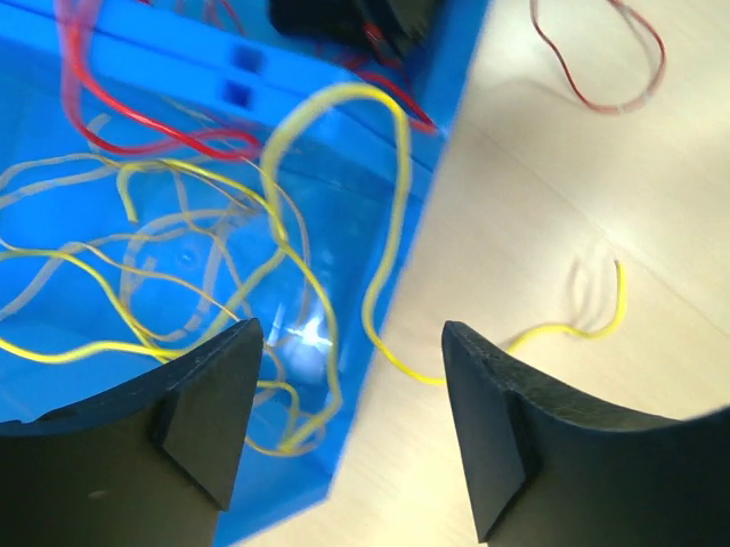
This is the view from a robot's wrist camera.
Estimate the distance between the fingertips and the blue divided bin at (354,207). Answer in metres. about 0.11 m
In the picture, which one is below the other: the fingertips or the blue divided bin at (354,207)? the fingertips
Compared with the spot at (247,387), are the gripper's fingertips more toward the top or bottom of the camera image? top
